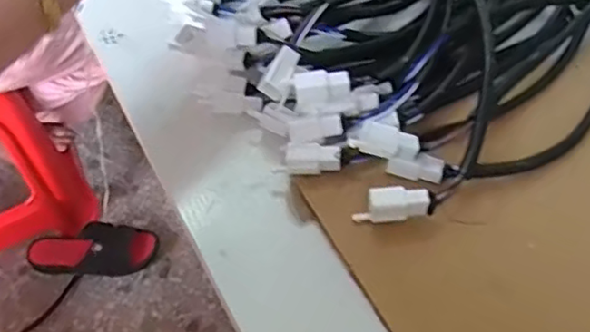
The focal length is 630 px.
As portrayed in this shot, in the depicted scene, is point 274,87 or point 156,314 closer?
point 274,87

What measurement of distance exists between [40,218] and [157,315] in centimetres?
27.7

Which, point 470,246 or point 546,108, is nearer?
point 470,246

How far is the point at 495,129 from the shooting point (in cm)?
37.5

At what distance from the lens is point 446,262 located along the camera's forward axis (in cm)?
32.2

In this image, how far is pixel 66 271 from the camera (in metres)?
1.19

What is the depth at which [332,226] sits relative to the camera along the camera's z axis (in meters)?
0.34

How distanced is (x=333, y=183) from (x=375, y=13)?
15.8 cm

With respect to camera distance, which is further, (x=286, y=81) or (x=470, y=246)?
(x=286, y=81)

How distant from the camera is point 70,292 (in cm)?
117.1

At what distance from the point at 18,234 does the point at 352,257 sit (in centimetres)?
98.7

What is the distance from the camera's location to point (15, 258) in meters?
1.22

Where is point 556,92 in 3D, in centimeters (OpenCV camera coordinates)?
(16.5, -4.7, 39.8)

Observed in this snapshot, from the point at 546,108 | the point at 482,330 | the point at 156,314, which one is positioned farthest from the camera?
the point at 156,314

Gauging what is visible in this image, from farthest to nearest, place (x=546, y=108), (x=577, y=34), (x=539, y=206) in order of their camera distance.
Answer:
1. (x=577, y=34)
2. (x=546, y=108)
3. (x=539, y=206)

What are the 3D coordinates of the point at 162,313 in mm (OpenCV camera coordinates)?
(-242, 270, 1156)

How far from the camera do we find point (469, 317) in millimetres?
306

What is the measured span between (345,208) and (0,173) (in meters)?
1.20

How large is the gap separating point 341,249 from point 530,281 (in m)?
0.10

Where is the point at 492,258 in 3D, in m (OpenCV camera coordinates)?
(0.102, 0.048, 0.325)

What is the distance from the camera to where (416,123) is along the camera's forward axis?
36.7 centimetres

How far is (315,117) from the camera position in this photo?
0.36 metres

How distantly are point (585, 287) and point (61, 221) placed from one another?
1.04m
